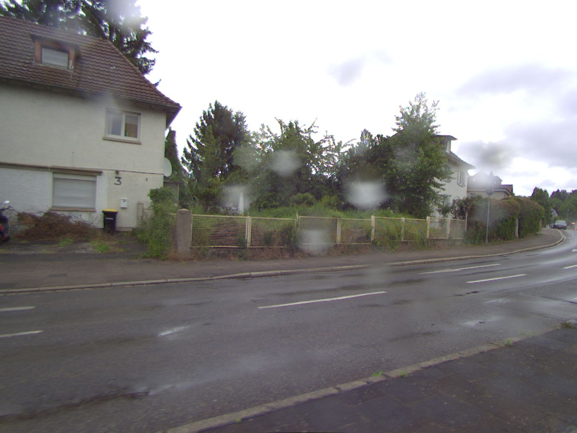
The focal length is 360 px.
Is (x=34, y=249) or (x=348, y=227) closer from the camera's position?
(x=34, y=249)

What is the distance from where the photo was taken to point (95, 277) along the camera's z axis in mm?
8245

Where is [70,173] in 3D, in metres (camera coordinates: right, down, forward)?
(-9.16, -1.75, 15.47)

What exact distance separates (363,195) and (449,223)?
5.24 metres

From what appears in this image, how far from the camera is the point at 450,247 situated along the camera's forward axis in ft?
54.8

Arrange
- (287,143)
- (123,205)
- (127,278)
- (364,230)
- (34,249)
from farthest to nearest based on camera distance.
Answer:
(287,143), (123,205), (364,230), (34,249), (127,278)

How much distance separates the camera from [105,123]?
52.9ft

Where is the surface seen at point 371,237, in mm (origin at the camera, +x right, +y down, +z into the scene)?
(3622, 892, 15355)

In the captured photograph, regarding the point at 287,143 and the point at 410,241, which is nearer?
the point at 410,241

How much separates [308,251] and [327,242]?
1061 millimetres

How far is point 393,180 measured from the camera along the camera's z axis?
66.9 feet

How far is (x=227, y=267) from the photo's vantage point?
991cm

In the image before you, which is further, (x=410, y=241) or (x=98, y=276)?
(x=410, y=241)

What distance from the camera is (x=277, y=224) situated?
1341cm

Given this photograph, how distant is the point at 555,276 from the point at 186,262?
8.95 meters

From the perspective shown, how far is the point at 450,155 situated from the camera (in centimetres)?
3044

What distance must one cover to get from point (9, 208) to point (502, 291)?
17.1m

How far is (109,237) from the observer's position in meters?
13.9

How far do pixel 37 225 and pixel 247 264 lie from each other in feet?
30.0

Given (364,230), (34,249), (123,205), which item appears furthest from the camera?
(123,205)

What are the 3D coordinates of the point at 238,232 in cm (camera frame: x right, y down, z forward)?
(-173, 54, 1251)

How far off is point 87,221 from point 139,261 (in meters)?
6.69

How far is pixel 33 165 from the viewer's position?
14843mm
